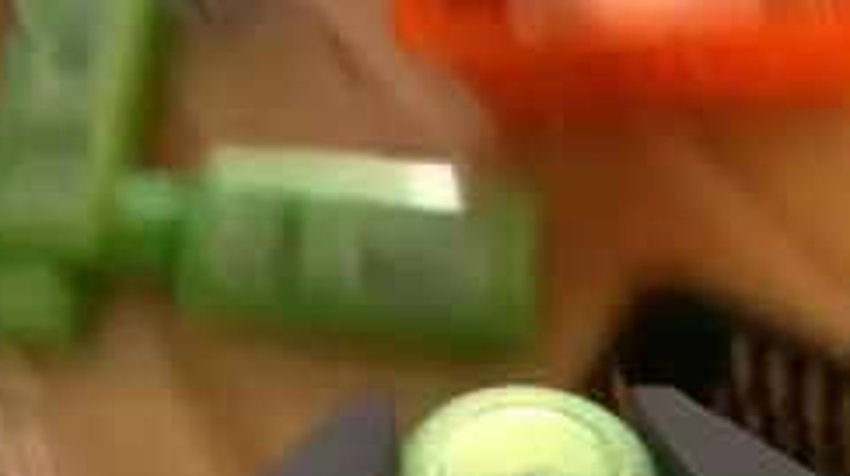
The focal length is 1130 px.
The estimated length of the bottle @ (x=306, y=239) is 3.8 inches.
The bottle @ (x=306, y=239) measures 1.6 inches across.
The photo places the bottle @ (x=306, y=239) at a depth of 9.6 inches.
